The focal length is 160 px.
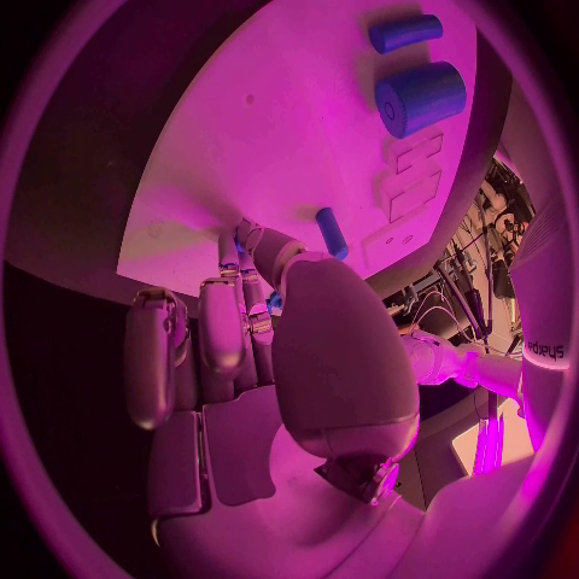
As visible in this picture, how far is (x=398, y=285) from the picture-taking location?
54.5cm

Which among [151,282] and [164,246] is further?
[151,282]

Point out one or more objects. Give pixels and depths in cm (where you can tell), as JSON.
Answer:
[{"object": "thick cylinder", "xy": [419, 100]}, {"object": "lone peg", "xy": [332, 233], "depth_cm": 13.0}]

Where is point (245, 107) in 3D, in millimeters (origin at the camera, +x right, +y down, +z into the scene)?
(-23, -82, 70)

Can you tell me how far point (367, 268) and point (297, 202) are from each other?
0.219m

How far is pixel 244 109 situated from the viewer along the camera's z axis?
0.070 meters

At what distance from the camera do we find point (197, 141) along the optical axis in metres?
0.076

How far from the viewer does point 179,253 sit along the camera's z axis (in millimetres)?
150

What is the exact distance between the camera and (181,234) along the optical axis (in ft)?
0.439

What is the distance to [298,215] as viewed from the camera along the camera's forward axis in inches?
5.80

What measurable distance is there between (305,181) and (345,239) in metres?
0.104

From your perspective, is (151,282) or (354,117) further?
(151,282)

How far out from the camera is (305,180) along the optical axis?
4.75 inches

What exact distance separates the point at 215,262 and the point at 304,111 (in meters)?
0.149

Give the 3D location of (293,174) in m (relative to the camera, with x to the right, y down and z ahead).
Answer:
(0.006, -0.071, 0.115)

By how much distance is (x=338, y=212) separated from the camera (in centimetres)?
15.9

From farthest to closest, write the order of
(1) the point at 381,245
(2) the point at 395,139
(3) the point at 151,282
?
1. (1) the point at 381,245
2. (3) the point at 151,282
3. (2) the point at 395,139

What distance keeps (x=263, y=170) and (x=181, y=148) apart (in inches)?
2.26
